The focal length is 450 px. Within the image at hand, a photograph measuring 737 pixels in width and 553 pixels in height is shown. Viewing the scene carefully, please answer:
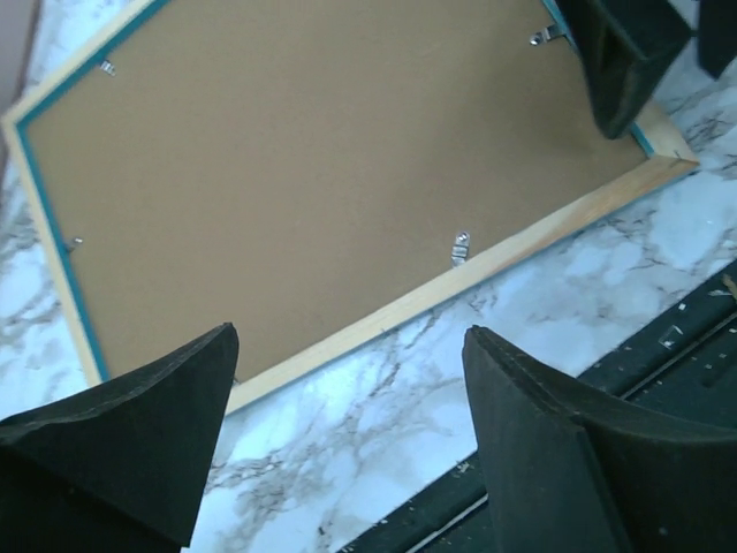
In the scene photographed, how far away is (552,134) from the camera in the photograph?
0.896 feet

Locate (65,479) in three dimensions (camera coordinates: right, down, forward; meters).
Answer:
(-0.045, 0.029, 0.065)

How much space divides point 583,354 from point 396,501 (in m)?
0.150

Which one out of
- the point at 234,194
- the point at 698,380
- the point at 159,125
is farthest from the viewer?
the point at 159,125

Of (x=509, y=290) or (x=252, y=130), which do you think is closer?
(x=509, y=290)

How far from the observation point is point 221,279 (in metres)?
0.344

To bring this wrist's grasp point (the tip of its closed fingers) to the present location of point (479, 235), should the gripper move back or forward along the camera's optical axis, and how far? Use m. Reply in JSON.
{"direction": "forward", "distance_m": 0.135}

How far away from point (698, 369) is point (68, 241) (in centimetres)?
48.2

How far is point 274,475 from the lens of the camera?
32.1 centimetres

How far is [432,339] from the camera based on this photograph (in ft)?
0.953

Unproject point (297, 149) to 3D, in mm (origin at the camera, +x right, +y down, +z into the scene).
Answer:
(-54, -97, 329)

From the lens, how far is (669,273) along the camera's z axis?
0.250m

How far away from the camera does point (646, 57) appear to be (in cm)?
15.9

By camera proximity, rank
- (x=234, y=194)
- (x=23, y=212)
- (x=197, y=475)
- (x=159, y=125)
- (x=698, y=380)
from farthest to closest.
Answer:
(x=23, y=212) > (x=159, y=125) > (x=234, y=194) > (x=698, y=380) > (x=197, y=475)

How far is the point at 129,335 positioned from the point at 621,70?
38.0 centimetres

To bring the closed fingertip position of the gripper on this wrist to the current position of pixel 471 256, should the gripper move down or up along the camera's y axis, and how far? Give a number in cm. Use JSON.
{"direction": "up", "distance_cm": 3.5}

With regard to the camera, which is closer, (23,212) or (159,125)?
(159,125)

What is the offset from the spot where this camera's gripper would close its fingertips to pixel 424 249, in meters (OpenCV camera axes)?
(0.041, -0.040, 0.146)

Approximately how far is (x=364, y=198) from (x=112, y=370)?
0.841ft

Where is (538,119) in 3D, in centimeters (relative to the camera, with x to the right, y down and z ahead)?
(10.3, -10.0, 27.6)

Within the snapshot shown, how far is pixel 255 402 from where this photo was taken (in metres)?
0.330

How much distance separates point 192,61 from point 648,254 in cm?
36.1

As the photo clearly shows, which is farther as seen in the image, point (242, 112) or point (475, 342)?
point (242, 112)

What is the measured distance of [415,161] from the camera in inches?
11.84

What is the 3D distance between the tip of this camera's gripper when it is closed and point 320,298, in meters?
0.170

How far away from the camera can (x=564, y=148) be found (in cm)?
27.0

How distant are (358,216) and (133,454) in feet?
0.797
